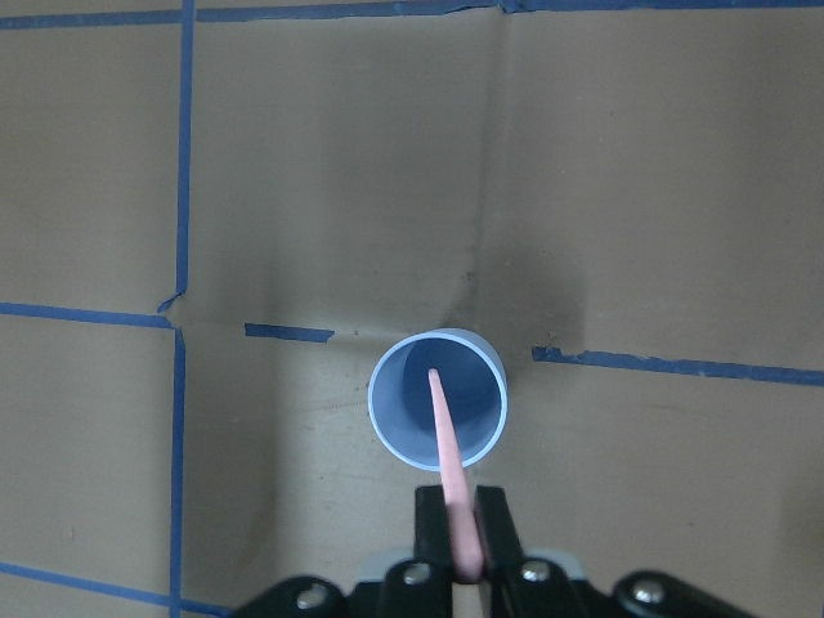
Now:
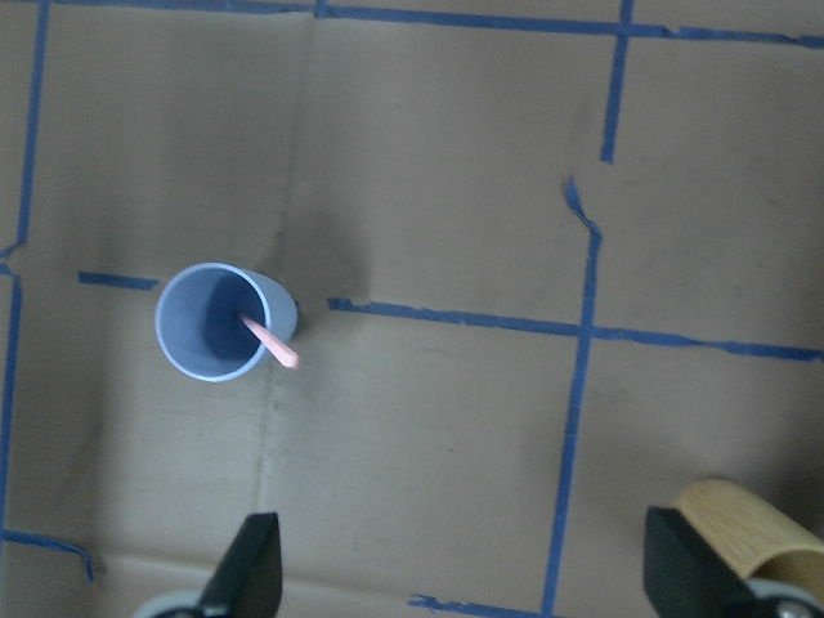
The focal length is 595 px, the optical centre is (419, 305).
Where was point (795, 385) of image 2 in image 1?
out of view
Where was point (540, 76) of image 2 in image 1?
[800, 63]
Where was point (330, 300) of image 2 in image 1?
[534, 350]
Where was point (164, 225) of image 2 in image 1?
[336, 270]
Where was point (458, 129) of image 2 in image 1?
[693, 137]
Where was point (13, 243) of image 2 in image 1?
[173, 294]
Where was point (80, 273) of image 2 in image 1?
[246, 325]
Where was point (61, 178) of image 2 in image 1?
[219, 221]
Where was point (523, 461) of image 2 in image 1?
[783, 538]
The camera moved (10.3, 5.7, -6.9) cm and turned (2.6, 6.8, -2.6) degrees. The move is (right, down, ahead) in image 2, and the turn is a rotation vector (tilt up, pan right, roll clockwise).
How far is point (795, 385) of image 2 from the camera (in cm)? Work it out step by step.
Same point in image 1: out of view, so can't triangulate
Depth by eye ≈ 45.5 cm
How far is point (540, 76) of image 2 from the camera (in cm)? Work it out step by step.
Same point in image 1: (800, 63)
Lens distortion: small
Without the rotation = (800, 63) rotated by (-2.6, -6.8, 2.6) degrees = (711, 123)
Disparity in x = 711 − 540 = 171 px
Pixels from centre = 711 − 419 = 292 px
Depth = (focal length × move right − pixels from centre × move ahead) / disparity = (595 × 10.3 − 292 × (-6.9)) / 171 = (6128.5 − (-2014.8)) / 171 = 8143.3 / 171 = 47.6 cm
